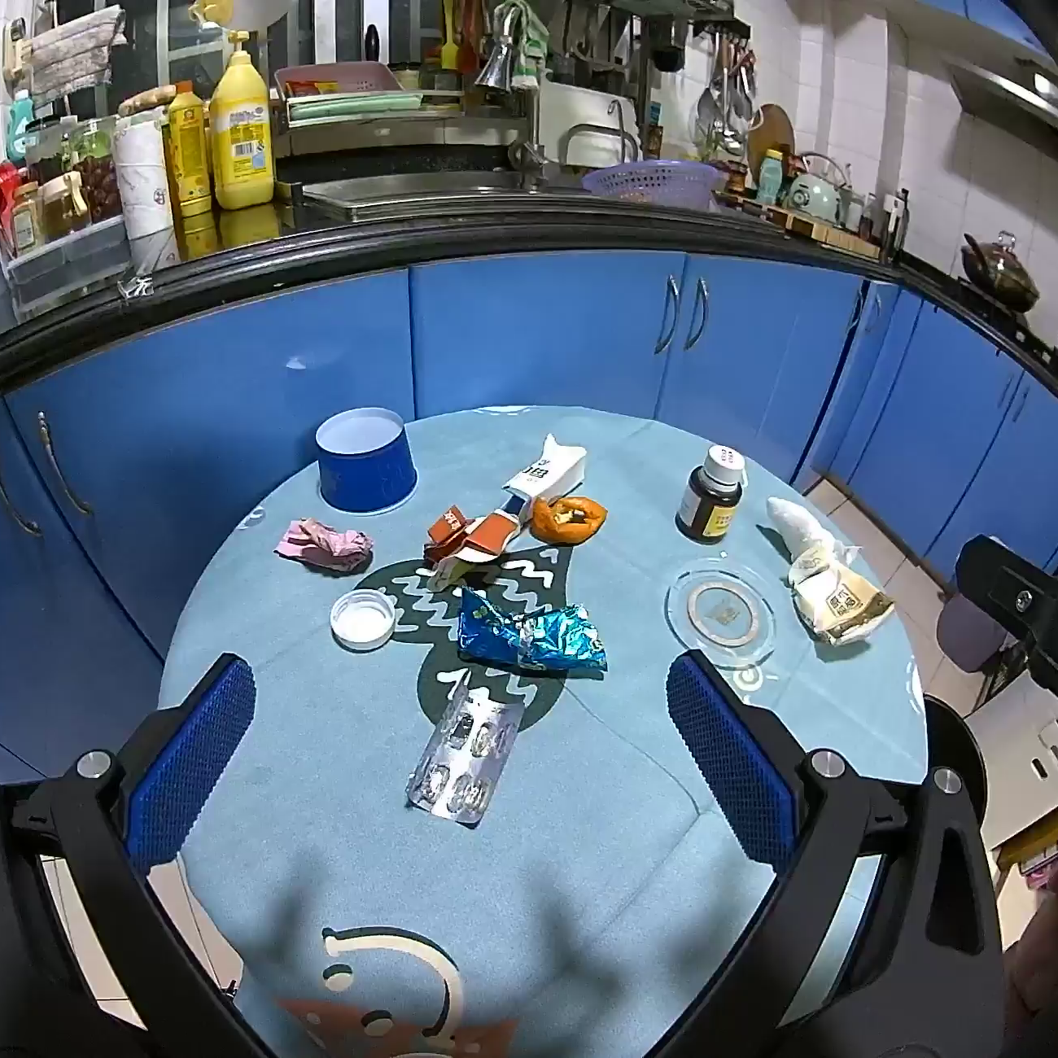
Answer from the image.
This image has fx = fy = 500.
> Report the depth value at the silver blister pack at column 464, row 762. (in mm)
Somewhere near 242 millimetres.
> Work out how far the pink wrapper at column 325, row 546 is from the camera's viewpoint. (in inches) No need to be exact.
13 inches or so.
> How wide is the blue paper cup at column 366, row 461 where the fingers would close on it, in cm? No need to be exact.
Probably around 7 centimetres.
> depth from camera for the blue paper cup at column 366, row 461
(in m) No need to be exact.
Roughly 0.36 metres.
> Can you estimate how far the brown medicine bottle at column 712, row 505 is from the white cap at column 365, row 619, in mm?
It comes to 258 millimetres.
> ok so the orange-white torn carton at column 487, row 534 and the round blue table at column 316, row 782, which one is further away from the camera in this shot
It's the orange-white torn carton.
